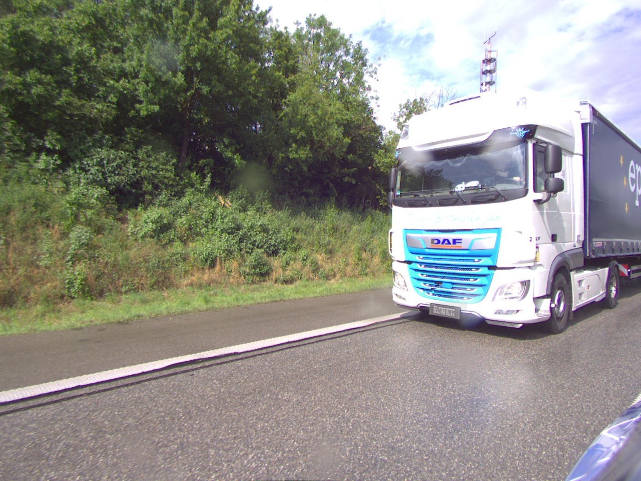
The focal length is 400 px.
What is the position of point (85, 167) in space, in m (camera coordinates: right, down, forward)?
(-7.91, -2.35, 12.85)

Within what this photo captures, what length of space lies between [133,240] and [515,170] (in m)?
10.4

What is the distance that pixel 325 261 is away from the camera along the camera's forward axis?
51.5 ft

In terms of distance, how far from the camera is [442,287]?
686 centimetres

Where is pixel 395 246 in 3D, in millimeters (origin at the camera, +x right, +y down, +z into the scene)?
(1373, 112, 7456)

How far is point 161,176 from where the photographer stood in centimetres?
1414

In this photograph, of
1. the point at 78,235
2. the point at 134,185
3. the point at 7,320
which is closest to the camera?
the point at 7,320

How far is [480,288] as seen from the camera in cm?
643

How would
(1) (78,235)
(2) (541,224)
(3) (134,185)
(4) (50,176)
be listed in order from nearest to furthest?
(2) (541,224) < (1) (78,235) < (4) (50,176) < (3) (134,185)

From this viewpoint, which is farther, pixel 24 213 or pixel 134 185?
pixel 134 185

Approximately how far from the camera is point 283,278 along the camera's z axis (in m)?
13.6

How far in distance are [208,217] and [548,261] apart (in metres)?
10.6

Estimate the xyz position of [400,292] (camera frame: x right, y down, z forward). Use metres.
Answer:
(1.50, 0.94, 7.62)

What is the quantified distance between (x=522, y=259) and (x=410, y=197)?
2170mm

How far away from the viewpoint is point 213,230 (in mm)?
13882

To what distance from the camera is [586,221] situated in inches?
296

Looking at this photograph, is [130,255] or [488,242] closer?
[488,242]

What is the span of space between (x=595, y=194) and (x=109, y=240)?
11896mm

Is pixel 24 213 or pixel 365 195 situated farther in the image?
pixel 365 195

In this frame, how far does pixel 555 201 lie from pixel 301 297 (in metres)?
6.14

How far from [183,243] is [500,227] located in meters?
9.63

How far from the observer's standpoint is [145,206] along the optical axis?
45.3 ft

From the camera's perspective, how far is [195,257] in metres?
12.2
